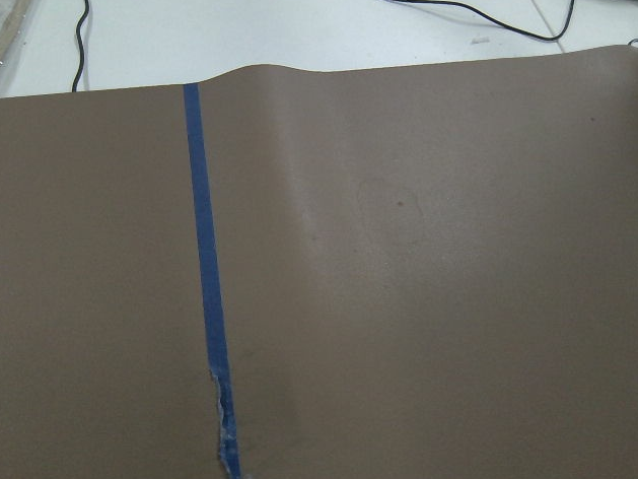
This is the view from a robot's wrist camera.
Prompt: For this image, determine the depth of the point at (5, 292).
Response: 25 centimetres

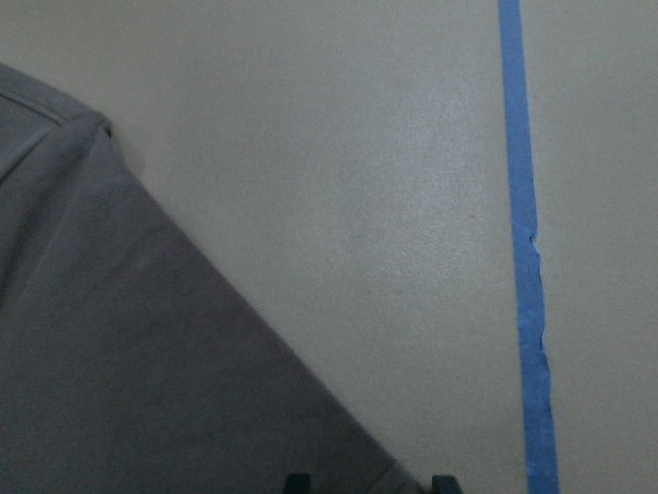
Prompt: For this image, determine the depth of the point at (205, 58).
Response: 22 centimetres

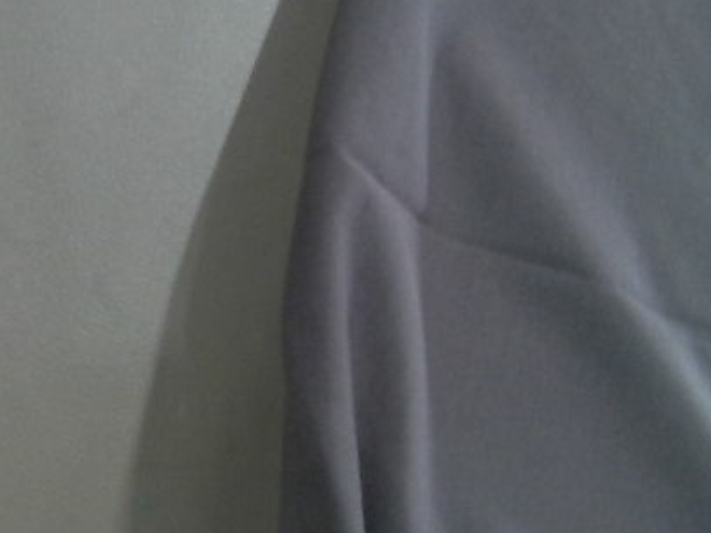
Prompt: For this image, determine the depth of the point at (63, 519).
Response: 16 centimetres

